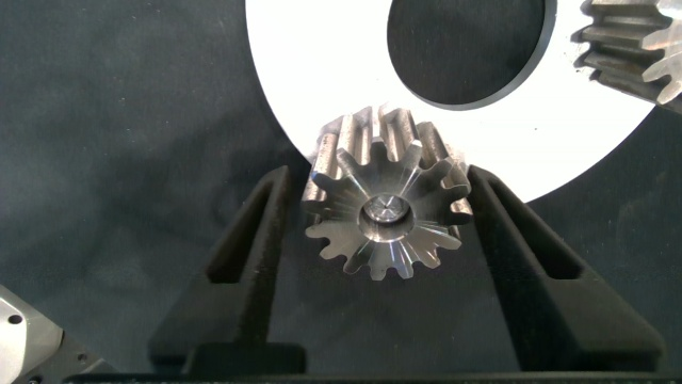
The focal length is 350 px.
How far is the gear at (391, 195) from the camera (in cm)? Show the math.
True span ≈ 4.9 cm
Edge pixels: (311, 171), (469, 219)
Apparent span = √((469 - 311)² + (219 - 171)²) = 165 px
Distance = focal length · true span / apparent span = 350 · 4.9 / 165 = 10.4 cm
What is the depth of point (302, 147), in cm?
12.7
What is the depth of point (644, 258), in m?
0.153
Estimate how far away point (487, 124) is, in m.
0.120
